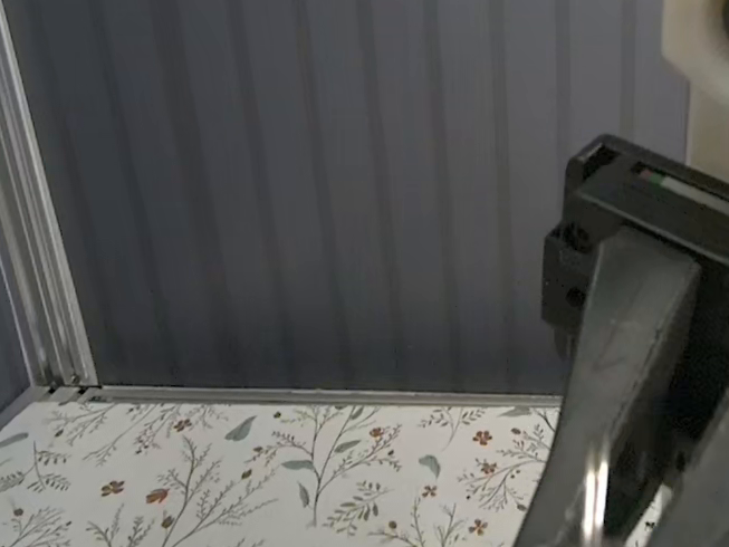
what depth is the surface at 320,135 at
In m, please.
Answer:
0.715 metres.
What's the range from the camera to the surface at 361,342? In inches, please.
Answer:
31.7 inches.
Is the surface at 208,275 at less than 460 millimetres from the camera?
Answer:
No.
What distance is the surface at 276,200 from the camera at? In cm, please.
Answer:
75.8 centimetres.
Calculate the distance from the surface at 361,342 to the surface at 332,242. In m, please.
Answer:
0.105 metres.
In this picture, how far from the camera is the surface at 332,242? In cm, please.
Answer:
76.3 centimetres.
